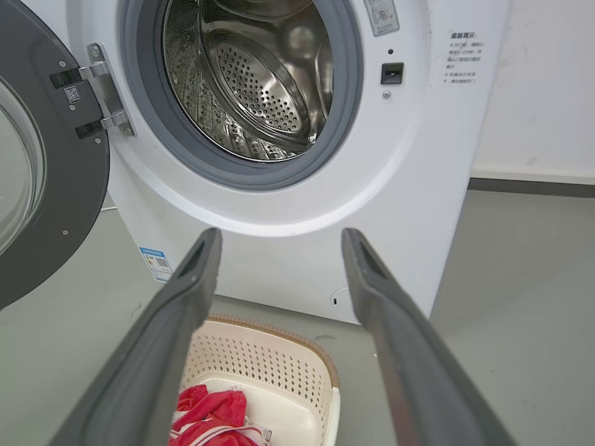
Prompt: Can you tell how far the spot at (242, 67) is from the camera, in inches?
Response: 29 in

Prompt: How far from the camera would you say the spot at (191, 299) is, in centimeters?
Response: 8 cm

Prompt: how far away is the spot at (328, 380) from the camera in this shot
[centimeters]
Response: 42 cm

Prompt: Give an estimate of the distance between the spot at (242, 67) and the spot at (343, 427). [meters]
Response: 0.78 m

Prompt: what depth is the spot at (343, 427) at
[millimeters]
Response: 500 mm

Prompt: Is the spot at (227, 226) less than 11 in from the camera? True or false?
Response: false

